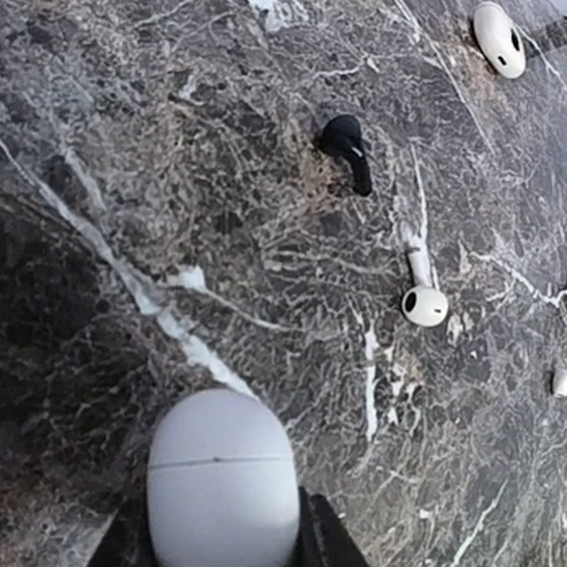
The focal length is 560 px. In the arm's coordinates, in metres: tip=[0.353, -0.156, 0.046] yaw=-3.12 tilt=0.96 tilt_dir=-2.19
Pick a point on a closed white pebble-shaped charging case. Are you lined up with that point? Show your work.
Closed white pebble-shaped charging case: at (224, 492)
Going straight down, the gripper lands at: (226, 522)
Error right in the image ≈ -0.006 m
Error up in the image ≈ 0.007 m
Image right, in the arm's axes = (cos(yaw), sin(yaw)) = (cos(-3.12), sin(-3.12)) = (-1.000, -0.022)
Image up, in the arm's axes = (-sin(yaw), cos(yaw)) = (0.022, -1.000)
Move = error right * image right + error up * image up = -0.006 * (-1.000, -0.022) + 0.007 * (0.022, -1.000) = (0.006, -0.007) m
New position = tip + move = (0.353, -0.156) + (0.006, -0.007) = (0.359, -0.163) m
Length of the move = sqrt(0.006^2 + (-0.007)^2) = 0.009 m
Lined up (within 0.02 m)? 0.009 < 0.02, so yes
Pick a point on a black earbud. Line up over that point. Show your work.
Black earbud: at (347, 147)
Going straight down, the gripper lands at: (226, 522)
Error right in the image ≈ 0.076 m
Error up in the image ≈ 0.103 m
Image right, in the arm's axes = (cos(yaw), sin(yaw)) = (cos(-3.12), sin(-3.12)) = (-1.000, -0.022)
Image up, in the arm's axes = (-sin(yaw), cos(yaw)) = (0.022, -1.000)
Move = error right * image right + error up * image up = 0.076 * (-1.000, -0.022) + 0.103 * (0.022, -1.000) = (-0.074, -0.105) m
New position = tip + move = (0.353, -0.156) + (-0.074, -0.105) = (0.279, -0.261) m
Length of the move = sqrt((-0.074)^2 + (-0.105)^2) = 0.128 m
Lined up before moving (within 0.02 m)? 0.128 >= 0.02, so no
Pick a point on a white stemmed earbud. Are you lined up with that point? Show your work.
White stemmed earbud: at (422, 297)
Going straight down, the gripper lands at: (226, 522)
Error right in the image ≈ 0.119 m
Error up in the image ≈ 0.056 m
Image right, in the arm's axes = (cos(yaw), sin(yaw)) = (cos(-3.12), sin(-3.12)) = (-1.000, -0.022)
Image up, in the arm's axes = (-sin(yaw), cos(yaw)) = (0.022, -1.000)
Move = error right * image right + error up * image up = 0.119 * (-1.000, -0.022) + 0.056 * (0.022, -1.000) = (-0.118, -0.059) m
New position = tip + move = (0.353, -0.156) + (-0.118, -0.059) = (0.235, -0.215) m
Length of the move = sqrt((-0.118)^2 + (-0.059)^2) = 0.132 m
Lined up (within 0.02 m)? 0.132 >= 0.02, so no
